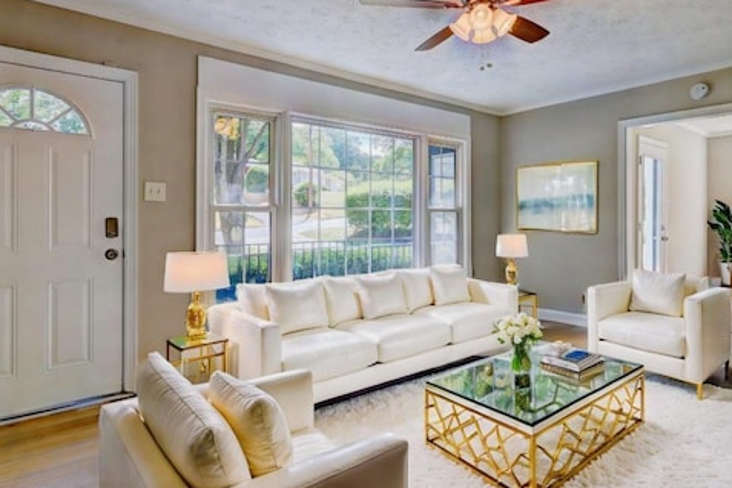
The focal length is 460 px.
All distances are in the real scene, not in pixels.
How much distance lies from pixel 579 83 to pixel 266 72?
309 cm

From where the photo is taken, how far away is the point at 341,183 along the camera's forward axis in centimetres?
432

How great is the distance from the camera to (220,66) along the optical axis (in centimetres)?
355

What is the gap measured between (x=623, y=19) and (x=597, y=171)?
2098mm

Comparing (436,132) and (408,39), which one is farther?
(436,132)

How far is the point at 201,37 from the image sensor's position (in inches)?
136

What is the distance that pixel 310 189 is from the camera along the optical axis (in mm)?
4120

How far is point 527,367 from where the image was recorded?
2443mm

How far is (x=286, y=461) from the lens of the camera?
1.40 meters

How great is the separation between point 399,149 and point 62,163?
9.55ft

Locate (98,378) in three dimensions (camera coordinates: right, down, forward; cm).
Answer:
(-176, 88, 326)

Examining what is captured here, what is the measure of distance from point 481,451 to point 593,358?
860mm

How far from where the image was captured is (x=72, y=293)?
314cm

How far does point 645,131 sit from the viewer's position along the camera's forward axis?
5244 mm

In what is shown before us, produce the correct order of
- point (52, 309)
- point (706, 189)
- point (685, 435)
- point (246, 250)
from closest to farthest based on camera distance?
1. point (685, 435)
2. point (52, 309)
3. point (246, 250)
4. point (706, 189)

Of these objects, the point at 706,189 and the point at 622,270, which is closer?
the point at 622,270

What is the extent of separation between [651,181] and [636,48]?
274 centimetres

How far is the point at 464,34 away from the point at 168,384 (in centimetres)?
209

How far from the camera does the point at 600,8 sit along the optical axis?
275 cm

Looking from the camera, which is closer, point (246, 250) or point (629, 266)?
point (246, 250)

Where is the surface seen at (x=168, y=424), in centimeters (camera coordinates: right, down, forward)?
(-55, 51, 138)

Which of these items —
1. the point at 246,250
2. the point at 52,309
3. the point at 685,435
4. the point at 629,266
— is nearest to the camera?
the point at 685,435

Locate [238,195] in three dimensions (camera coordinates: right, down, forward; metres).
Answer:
(-1.02, -0.40, 3.79)
